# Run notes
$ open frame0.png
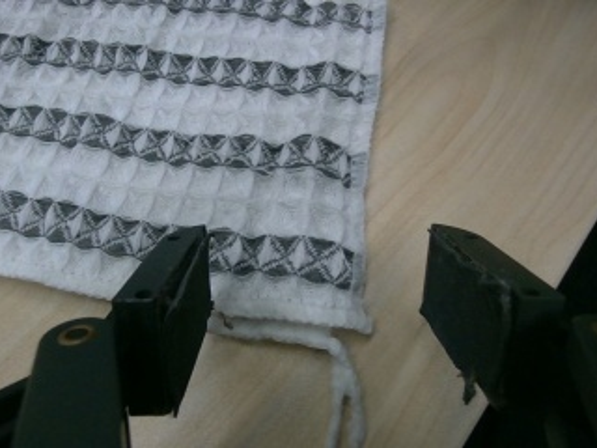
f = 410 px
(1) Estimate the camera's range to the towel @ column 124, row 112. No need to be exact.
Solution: 6 inches
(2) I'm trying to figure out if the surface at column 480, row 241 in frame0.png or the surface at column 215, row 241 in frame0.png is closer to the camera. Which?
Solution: the surface at column 480, row 241 in frame0.png
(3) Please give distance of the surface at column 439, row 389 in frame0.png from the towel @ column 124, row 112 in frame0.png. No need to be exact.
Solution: 5 inches
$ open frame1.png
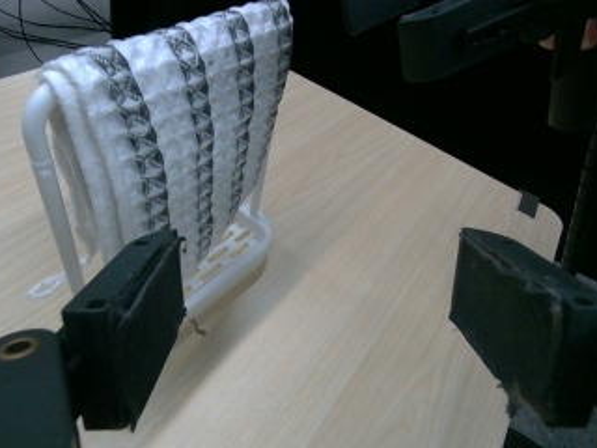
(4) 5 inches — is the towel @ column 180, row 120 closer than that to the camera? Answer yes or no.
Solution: no
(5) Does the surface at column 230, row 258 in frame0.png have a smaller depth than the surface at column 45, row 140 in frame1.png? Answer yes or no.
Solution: yes
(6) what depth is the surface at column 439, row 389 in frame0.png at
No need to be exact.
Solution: 4 inches
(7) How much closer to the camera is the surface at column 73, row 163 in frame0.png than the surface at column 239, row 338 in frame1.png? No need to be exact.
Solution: 6 inches
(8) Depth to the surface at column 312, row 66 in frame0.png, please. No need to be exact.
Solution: 6 inches
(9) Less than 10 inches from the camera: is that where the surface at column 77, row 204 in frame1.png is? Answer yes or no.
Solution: yes
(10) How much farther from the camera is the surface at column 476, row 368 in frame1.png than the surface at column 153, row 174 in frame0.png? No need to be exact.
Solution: 7 inches
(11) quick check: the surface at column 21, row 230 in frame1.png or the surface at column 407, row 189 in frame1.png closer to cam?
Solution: the surface at column 21, row 230 in frame1.png
